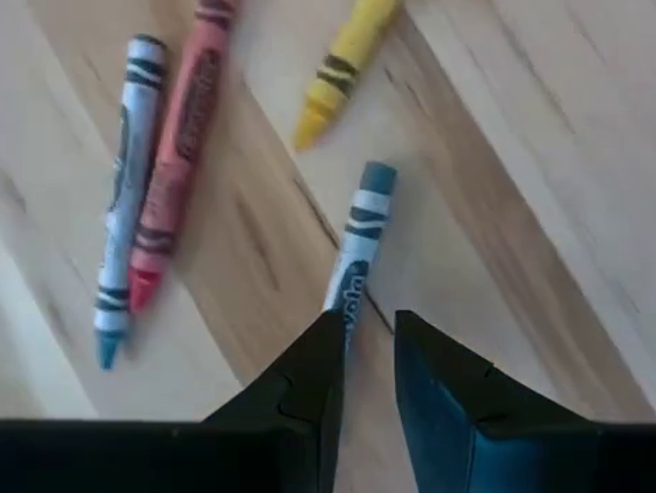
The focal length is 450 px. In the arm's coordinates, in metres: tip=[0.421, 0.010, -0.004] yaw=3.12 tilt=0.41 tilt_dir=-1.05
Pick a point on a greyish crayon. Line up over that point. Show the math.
Greyish crayon: at (358, 252)
Spot straight below the gripper: (375, 330)
Error right in the image ≈ -0.003 m
Error up in the image ≈ 0.020 m
Image right, in the arm's axes = (cos(yaw), sin(yaw)) = (cos(3.12), sin(3.12)) = (-1.000, 0.022)
Image up, in the arm's axes = (-sin(yaw), cos(yaw)) = (-0.022, -1.000)
Move = error right * image right + error up * image up = -0.003 * (-1.000, 0.022) + 0.020 * (-0.022, -1.000) = (0.003, -0.020) m
New position = tip + move = (0.421, 0.010) + (0.003, -0.020) = (0.424, -0.010) m
Length of the move = sqrt(0.003^2 + (-0.020)^2) = 0.02022 m
Already lined up (within 0.02 m)? 0.02022 >= 0.02, so no
